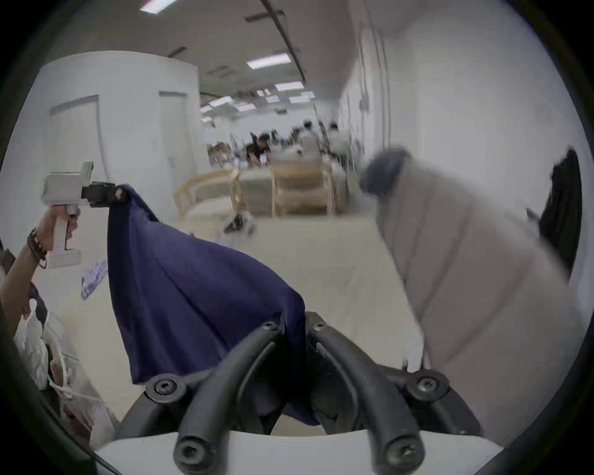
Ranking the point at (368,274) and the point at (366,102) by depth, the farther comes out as the point at (366,102).
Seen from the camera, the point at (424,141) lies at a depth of 189.7 cm.
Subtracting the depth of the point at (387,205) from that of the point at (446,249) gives -34.1 cm.
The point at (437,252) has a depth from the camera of 30.9 cm.
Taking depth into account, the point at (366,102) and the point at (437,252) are 362.4 cm apart.
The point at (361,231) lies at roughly 92.2 cm from the camera.
